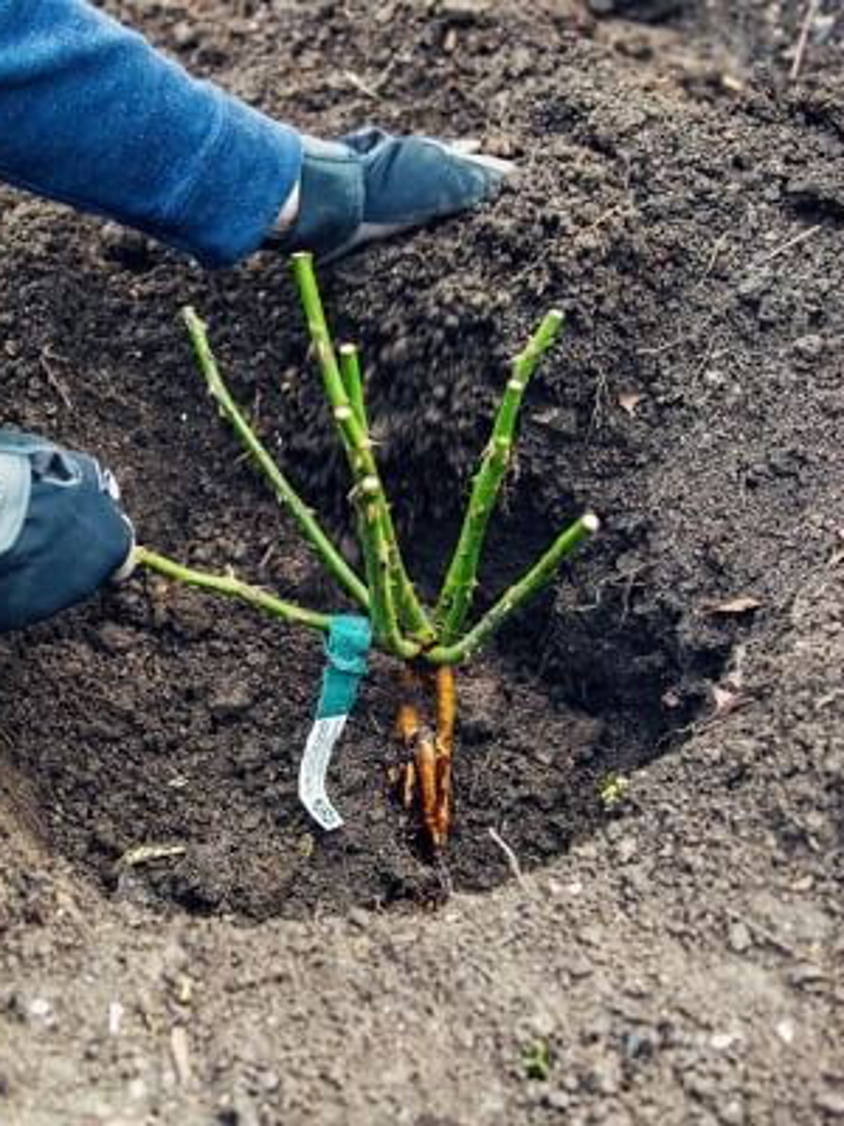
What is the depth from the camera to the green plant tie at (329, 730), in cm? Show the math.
Edges: (350, 614), (316, 824)
True size parallel to the image plane ≈ 23.4 cm
Size in pixels = √((350 − 316)² + (824 − 614)²) = 213 px
Focal length ≈ 1970 px
Distance from the camera = focal length × true size / size in pixels = 1970 × 23.4 / 213 = 216.4 cm
